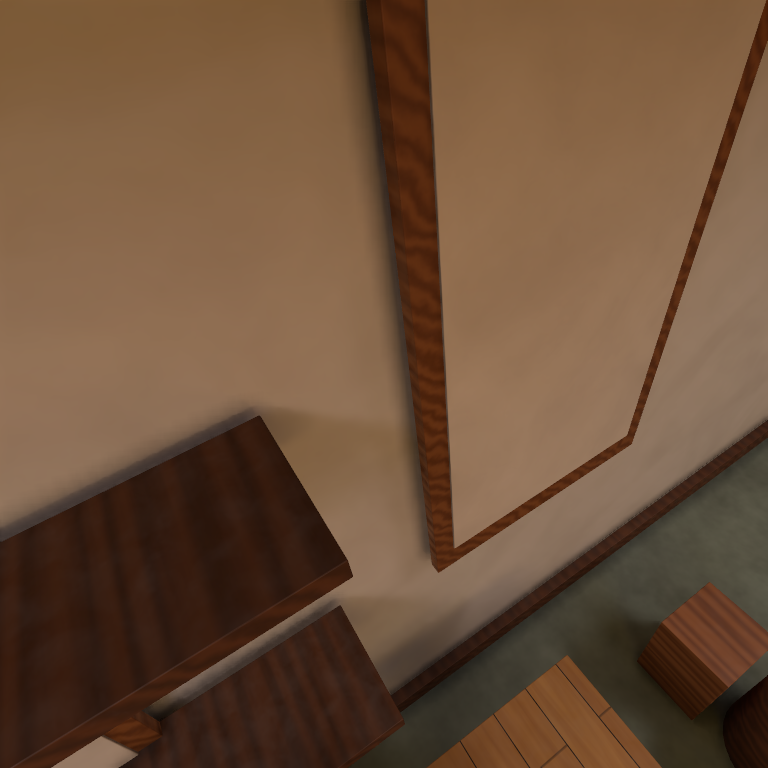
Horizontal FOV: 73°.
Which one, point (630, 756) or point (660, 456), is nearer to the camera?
point (630, 756)

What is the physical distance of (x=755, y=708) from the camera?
1.49 meters

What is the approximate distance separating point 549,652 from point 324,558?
1715 millimetres

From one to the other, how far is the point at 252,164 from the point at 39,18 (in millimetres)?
209

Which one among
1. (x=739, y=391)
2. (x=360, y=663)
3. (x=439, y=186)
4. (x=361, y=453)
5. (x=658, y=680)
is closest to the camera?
(x=439, y=186)

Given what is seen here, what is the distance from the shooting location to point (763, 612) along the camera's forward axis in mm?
1924

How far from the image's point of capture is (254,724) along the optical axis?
103.0cm

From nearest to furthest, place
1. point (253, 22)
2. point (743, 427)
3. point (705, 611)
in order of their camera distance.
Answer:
point (253, 22), point (705, 611), point (743, 427)

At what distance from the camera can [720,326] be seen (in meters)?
1.52

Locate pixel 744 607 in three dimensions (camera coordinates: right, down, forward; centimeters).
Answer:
(136.4, 84.6, 194.4)

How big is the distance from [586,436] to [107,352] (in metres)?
1.10

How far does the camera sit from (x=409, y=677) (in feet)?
5.99

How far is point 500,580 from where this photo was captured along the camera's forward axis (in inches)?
69.18

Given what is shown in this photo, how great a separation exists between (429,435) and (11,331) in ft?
2.09

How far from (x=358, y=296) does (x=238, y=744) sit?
2.984 feet

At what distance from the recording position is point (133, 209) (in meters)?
0.53

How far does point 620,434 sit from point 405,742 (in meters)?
1.29

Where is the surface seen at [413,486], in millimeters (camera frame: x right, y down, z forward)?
(64, 224, 1122)

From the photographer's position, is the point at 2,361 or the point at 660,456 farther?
the point at 660,456

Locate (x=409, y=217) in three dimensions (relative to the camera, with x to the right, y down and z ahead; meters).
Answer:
(0.032, -0.209, 0.645)

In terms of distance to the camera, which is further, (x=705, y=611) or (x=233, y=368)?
(x=705, y=611)

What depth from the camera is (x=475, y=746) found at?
1191 mm

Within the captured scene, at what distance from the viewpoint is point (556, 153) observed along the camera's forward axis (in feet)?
2.32
